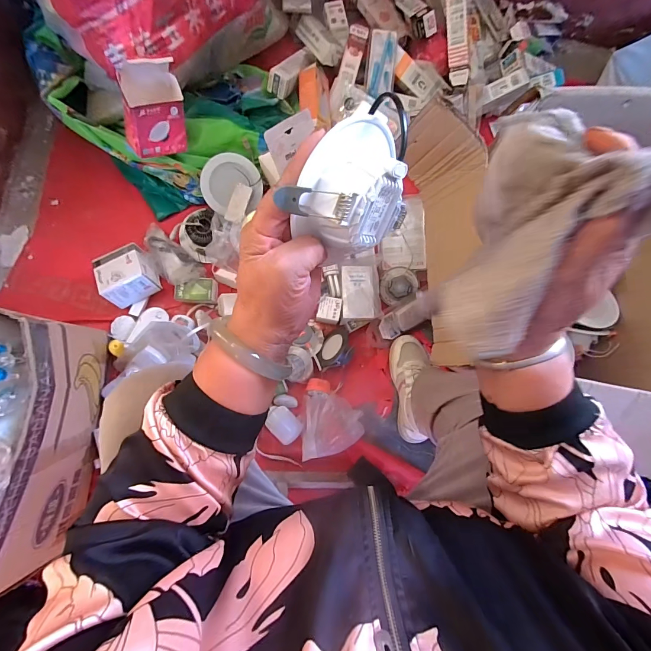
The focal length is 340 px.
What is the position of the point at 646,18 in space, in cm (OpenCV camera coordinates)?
(95.0, -91.0, 100.7)

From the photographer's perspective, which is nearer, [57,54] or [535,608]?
[535,608]

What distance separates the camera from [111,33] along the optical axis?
0.61 m

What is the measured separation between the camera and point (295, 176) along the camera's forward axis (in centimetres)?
21.6

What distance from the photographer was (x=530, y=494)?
0.27 m

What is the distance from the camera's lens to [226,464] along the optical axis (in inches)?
10.50

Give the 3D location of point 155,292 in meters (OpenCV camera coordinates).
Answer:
(-0.376, -0.074, 0.752)

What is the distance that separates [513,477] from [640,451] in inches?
15.96

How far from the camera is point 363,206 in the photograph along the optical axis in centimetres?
22.8

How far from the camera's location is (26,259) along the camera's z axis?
2.545ft

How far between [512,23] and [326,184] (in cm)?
115.8

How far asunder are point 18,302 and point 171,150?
0.46 meters

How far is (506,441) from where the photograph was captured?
283mm

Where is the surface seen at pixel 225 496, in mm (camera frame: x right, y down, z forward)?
(-81, 138, 273)

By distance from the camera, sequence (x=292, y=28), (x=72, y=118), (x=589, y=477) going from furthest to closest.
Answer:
(x=292, y=28)
(x=72, y=118)
(x=589, y=477)

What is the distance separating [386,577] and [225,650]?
0.328 ft

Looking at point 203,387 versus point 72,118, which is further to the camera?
point 72,118

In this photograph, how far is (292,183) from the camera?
21.7 centimetres

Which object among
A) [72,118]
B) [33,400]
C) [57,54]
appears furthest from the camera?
[57,54]

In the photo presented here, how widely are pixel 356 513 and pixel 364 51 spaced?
3.246 ft

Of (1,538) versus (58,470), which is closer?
(1,538)

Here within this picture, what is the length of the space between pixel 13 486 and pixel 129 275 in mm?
396

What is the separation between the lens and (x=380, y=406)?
804 millimetres
